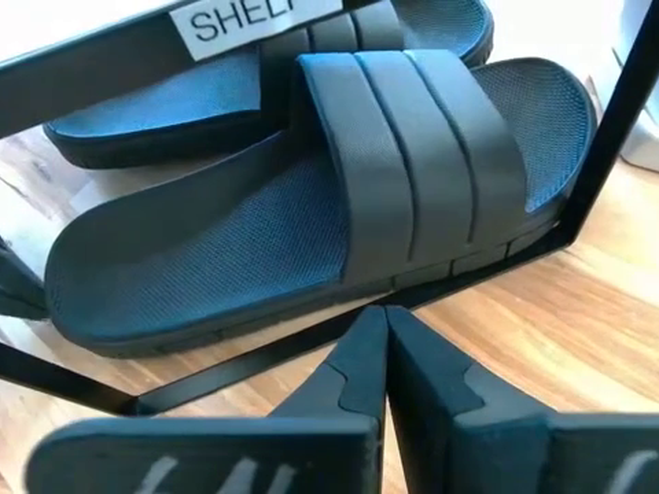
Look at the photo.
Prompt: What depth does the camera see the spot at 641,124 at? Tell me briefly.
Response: The spot at 641,124 has a depth from the camera of 19 cm.

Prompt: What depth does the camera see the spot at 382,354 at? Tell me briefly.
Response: The spot at 382,354 has a depth from the camera of 8 cm.

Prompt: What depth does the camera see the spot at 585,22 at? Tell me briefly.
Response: The spot at 585,22 has a depth from the camera of 27 cm.

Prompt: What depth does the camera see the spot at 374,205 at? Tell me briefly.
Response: The spot at 374,205 has a depth from the camera of 15 cm.

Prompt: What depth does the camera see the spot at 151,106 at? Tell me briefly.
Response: The spot at 151,106 has a depth from the camera of 24 cm.

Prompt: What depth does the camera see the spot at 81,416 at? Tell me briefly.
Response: The spot at 81,416 has a depth from the camera of 20 cm.

